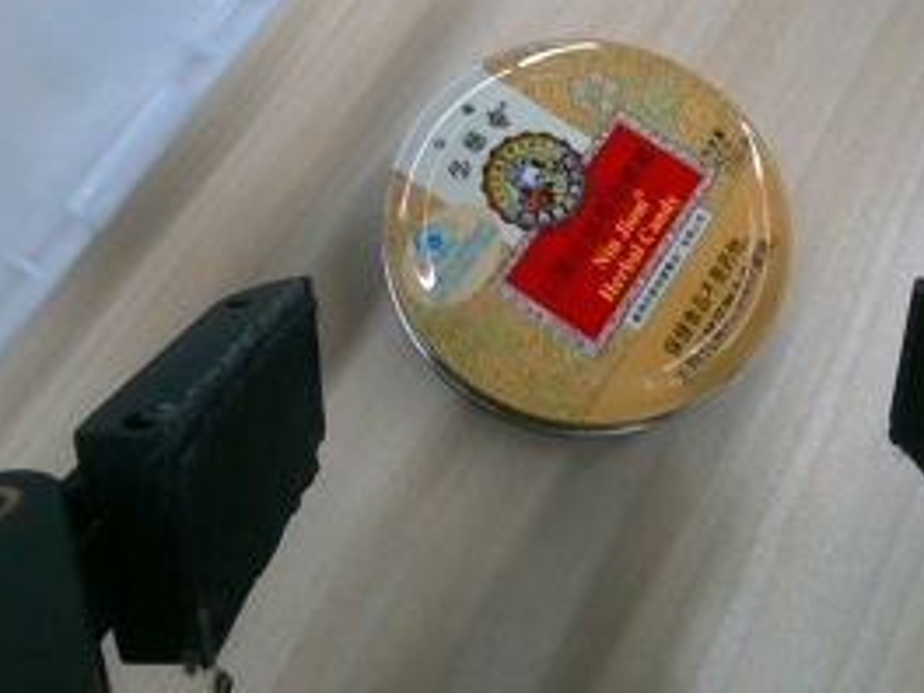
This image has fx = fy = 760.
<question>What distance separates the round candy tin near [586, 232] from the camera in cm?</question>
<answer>12.9 cm</answer>
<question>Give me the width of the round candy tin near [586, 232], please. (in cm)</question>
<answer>6.9 cm</answer>
